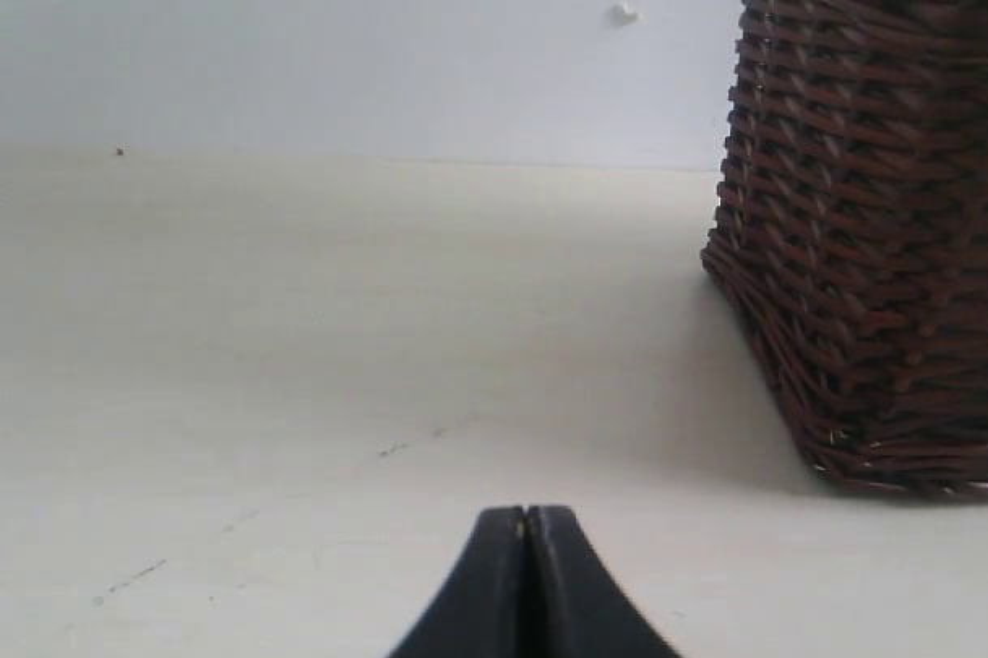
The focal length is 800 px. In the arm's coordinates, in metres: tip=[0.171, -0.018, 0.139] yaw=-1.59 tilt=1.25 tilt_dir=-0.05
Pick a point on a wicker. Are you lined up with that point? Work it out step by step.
Wicker: at (870, 252)
Where the gripper would land if lowered vertically: below the image
Gap right in the image: about 0.159 m
Gap up in the image: about 0.227 m
Image right, in the arm's axes = (cos(yaw), sin(yaw)) = (cos(-1.59), sin(-1.59)) = (-0.019, -1.000)
Image up, in the arm's axes = (-sin(yaw), cos(yaw)) = (1.000, -0.019)
Move = gap right * image right + gap up * image up = 0.159 * (-0.019, -1.000) + 0.227 * (1.000, -0.019) = (0.224, -0.163) m
Target = tip + move = (0.171, -0.018) + (0.224, -0.163) = (0.395, -0.181) m
Distance to move = sqrt(0.224^2 + (-0.163)^2) = 0.277 m
Lined up (within 0.02 m)? 0.277 >= 0.02, so no
